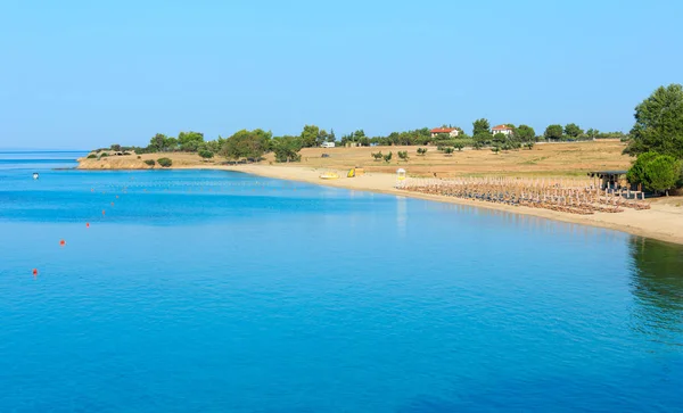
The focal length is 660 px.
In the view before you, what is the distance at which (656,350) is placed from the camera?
23.6 m

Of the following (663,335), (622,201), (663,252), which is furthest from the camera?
(622,201)

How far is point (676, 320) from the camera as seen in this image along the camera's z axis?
27172 millimetres

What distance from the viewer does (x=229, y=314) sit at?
28891 mm

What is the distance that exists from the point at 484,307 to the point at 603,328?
521 cm

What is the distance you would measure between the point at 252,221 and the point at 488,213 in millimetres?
23929

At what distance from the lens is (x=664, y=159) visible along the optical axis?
6388cm

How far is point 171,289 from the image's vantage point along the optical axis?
33.9m

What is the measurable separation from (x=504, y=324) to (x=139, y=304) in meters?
16.6

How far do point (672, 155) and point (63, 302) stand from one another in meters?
67.5

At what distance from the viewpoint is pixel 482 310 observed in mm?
29281

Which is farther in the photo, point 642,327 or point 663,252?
point 663,252

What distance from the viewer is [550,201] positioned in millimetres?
67625

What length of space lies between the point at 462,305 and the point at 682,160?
46.3 metres

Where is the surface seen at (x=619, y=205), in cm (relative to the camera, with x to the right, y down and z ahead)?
(2606, -11, 6197)

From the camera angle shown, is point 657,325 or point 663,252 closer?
point 657,325

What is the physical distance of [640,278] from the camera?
35688mm

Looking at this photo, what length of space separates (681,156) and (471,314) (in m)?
57.4

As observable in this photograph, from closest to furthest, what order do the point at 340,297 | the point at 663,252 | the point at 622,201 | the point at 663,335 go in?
the point at 663,335 → the point at 340,297 → the point at 663,252 → the point at 622,201

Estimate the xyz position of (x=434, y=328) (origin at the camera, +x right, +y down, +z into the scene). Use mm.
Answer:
(3732, 4900, 26625)

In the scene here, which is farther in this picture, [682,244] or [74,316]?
[682,244]

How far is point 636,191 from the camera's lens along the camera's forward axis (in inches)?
2601

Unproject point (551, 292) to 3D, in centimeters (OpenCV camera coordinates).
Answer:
(1030, 424, 3247)
